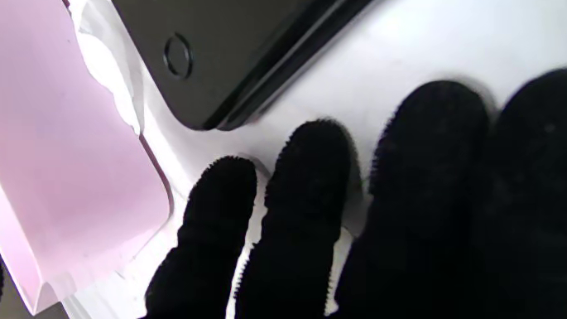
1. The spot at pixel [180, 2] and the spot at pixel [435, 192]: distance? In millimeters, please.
Straight line: 89 millimeters.
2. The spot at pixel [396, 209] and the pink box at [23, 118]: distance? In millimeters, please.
Straight line: 140 millimeters.
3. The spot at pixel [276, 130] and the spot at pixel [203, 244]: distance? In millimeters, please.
Straight line: 41 millimeters.
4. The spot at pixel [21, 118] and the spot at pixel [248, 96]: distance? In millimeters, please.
Straight line: 94 millimeters.
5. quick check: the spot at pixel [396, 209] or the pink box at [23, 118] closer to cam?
The spot at pixel [396, 209].
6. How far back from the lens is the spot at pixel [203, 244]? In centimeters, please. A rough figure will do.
About 14 centimeters from the camera.
